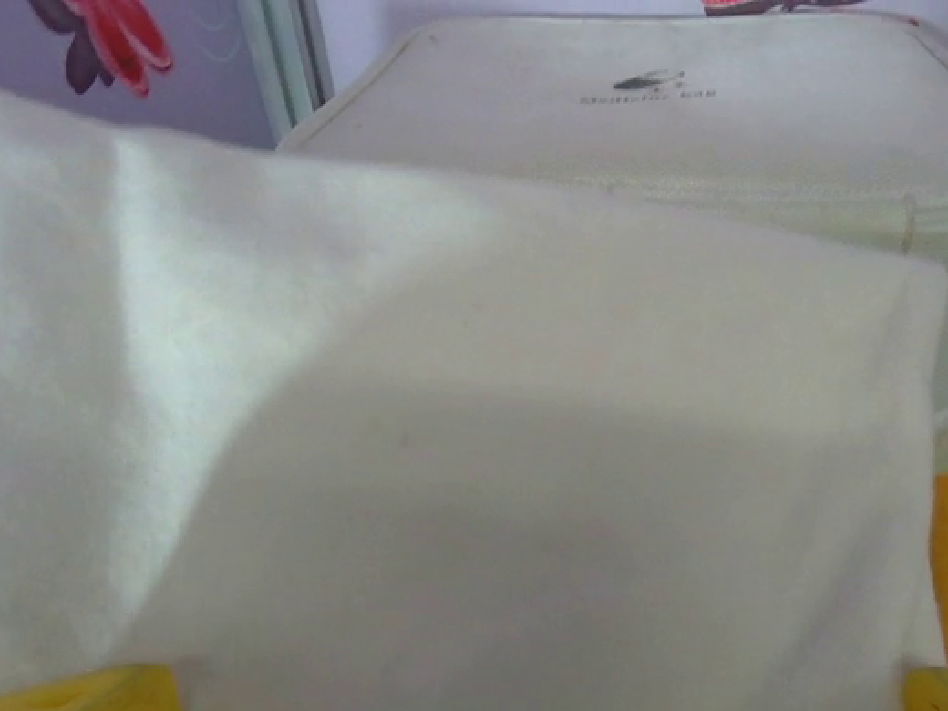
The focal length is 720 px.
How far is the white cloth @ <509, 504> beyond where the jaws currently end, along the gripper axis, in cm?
2.6
